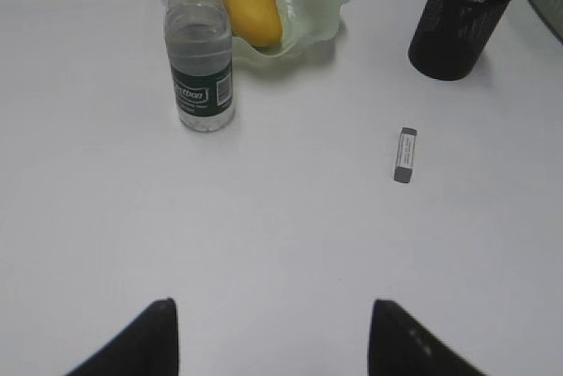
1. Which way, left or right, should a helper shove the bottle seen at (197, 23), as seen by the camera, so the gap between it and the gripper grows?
Left.
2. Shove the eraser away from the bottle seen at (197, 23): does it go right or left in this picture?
Right.
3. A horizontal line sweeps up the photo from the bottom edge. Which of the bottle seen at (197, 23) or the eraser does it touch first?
The eraser.
